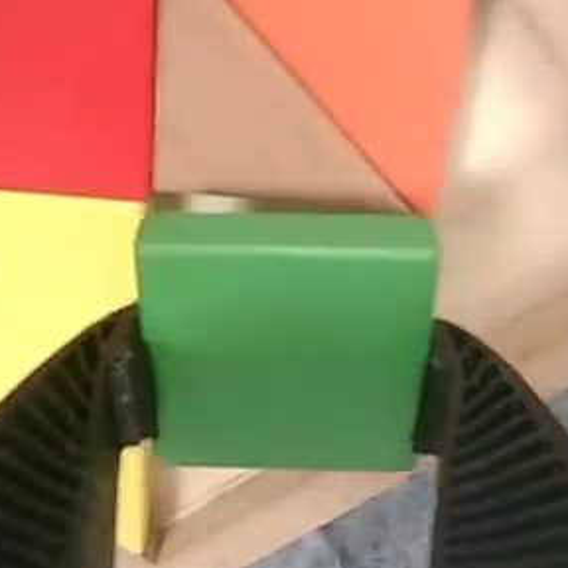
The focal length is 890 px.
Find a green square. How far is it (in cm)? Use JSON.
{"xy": [284, 320], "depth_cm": 11.5}
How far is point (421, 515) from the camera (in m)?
0.161
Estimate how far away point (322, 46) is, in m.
0.111
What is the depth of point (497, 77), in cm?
11.9
